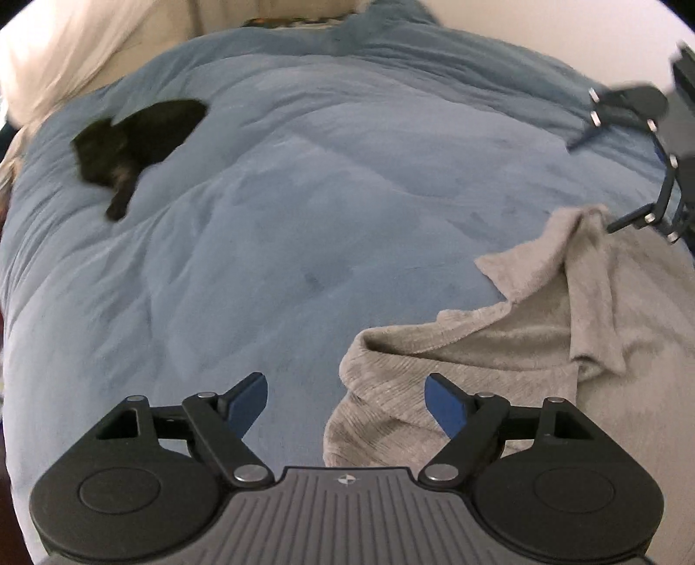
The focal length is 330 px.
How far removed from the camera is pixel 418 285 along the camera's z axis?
27.5cm

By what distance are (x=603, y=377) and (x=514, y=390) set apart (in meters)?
0.099

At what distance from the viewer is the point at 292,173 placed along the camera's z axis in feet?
1.273

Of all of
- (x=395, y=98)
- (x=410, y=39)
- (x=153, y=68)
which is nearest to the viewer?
(x=395, y=98)

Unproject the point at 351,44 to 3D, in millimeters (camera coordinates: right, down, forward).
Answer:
(4, -990, 936)

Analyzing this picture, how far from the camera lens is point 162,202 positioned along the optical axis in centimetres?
42.7

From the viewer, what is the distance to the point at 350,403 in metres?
0.219

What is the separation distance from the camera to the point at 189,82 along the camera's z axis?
67.9 centimetres

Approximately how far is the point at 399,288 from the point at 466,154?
0.222m

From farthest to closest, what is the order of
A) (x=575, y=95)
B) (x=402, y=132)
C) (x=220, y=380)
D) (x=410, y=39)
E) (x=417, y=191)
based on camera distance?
(x=410, y=39), (x=575, y=95), (x=402, y=132), (x=417, y=191), (x=220, y=380)

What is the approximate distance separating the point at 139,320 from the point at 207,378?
121 mm

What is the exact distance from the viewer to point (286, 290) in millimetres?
293

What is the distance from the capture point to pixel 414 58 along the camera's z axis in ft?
2.653

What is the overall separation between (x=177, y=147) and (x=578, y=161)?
695mm

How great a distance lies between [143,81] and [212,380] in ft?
3.356

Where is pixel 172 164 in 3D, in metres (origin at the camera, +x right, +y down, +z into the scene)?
(-0.326, -0.259, 0.491)

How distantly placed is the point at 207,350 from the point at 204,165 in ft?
1.147

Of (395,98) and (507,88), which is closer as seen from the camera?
(395,98)

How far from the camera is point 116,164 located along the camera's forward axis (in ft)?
1.634

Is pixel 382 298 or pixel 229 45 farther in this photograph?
pixel 229 45

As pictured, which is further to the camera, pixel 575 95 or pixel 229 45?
pixel 229 45

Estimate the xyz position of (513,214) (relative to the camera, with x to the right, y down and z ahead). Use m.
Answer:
(0.171, -0.097, 0.301)

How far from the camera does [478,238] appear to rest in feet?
0.959
